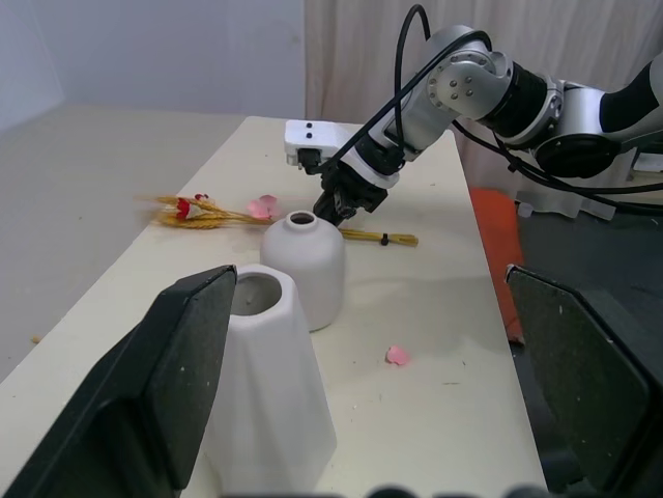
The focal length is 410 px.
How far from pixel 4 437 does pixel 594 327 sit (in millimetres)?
344

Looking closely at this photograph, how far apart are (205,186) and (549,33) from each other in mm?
1128

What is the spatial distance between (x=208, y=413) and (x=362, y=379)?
0.238 meters

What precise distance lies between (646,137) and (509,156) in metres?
0.105

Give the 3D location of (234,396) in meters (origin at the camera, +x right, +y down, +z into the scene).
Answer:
(-0.045, 0.066, 0.185)

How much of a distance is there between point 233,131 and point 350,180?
41.5cm

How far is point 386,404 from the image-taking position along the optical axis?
289 mm

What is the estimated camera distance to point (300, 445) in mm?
215

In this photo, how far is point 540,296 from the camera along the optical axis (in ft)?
0.284

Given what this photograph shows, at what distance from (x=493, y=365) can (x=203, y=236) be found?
322 mm

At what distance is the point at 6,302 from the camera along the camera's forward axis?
36.3 cm

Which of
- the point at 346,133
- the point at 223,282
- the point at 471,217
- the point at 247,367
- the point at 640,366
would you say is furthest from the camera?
the point at 471,217

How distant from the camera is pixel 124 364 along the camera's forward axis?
62mm

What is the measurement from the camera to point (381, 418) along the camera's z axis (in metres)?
0.280

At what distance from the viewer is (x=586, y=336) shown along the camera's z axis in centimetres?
7.1

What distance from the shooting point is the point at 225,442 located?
202 millimetres

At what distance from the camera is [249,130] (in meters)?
0.730

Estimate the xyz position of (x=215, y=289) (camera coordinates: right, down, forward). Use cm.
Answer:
(-2.5, 0.8, 8.7)

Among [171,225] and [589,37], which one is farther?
[589,37]

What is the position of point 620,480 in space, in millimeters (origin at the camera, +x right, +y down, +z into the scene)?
(47, 37, 65)

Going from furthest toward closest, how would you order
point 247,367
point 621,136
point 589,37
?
point 589,37, point 621,136, point 247,367

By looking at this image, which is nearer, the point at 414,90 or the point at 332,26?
the point at 414,90

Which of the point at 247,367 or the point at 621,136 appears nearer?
the point at 247,367
